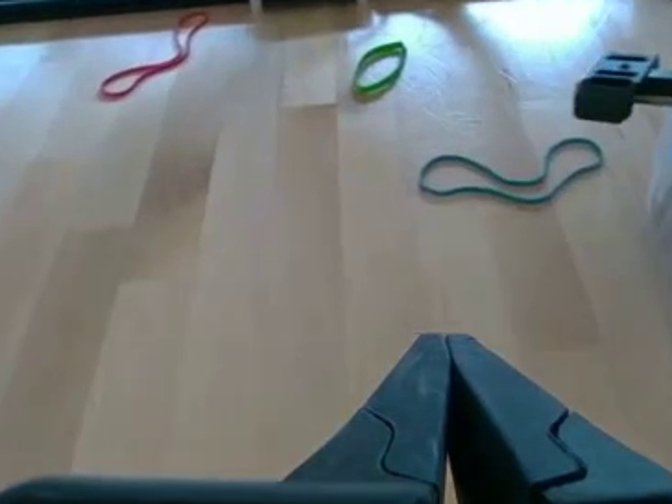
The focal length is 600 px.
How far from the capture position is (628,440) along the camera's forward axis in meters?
0.279

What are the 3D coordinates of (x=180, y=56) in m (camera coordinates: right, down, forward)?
(-0.143, -0.181, 0.563)

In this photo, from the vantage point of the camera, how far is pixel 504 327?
330 mm

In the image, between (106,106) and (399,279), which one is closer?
(399,279)

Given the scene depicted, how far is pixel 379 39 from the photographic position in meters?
0.553

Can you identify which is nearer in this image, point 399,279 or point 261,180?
point 399,279

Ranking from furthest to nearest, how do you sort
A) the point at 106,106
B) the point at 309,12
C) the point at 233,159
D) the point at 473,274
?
the point at 309,12 > the point at 106,106 > the point at 233,159 > the point at 473,274

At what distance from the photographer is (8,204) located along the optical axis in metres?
0.443

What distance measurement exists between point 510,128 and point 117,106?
324mm

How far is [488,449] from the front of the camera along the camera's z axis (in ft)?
0.244

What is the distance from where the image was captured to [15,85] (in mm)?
552

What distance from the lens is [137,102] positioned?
516 millimetres

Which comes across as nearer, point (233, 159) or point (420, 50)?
point (233, 159)

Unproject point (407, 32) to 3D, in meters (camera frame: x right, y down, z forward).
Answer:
(0.068, -0.206, 0.560)

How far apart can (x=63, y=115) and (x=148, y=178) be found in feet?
0.413

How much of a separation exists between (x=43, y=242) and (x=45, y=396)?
0.401 ft

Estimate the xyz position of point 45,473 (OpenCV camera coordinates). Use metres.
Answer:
(-0.143, 0.109, 0.300)

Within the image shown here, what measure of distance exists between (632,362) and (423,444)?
0.933 ft

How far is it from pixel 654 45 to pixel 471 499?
54.5cm

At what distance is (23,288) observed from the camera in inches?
15.16

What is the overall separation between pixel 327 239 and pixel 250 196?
71 mm

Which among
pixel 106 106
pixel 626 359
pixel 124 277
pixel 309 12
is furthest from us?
pixel 309 12

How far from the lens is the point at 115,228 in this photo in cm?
41.4
